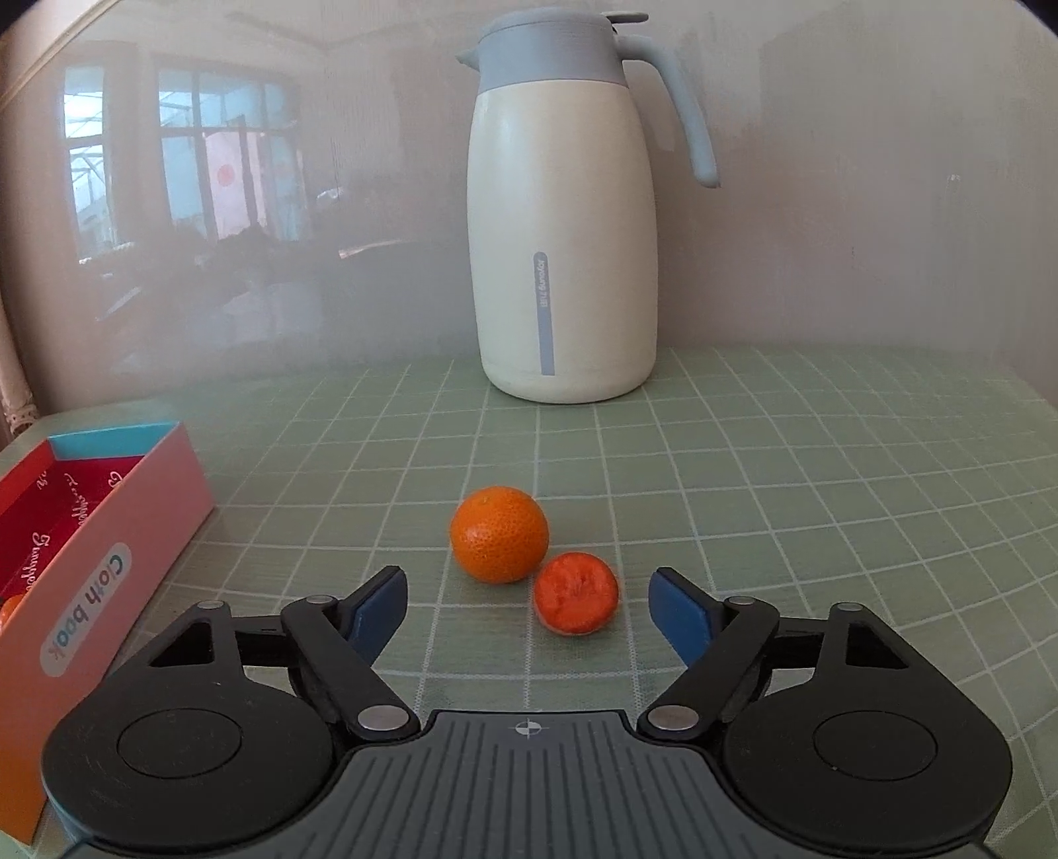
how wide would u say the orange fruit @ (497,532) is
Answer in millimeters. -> 38 mm
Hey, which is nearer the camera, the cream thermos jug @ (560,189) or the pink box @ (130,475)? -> the pink box
